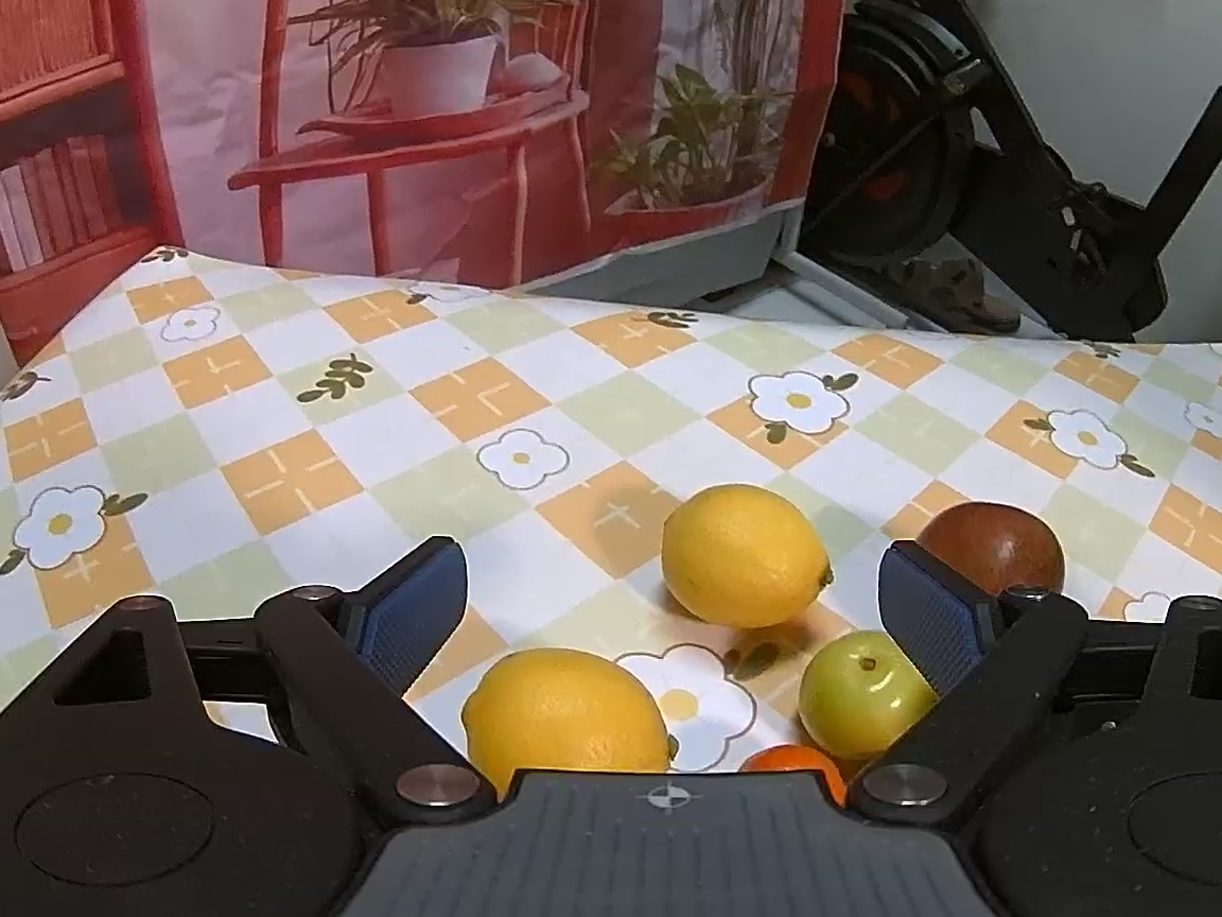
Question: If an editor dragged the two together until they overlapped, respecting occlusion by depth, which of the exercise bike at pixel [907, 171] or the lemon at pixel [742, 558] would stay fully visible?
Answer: the lemon

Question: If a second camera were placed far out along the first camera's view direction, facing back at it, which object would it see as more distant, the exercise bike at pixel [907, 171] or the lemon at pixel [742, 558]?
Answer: the lemon

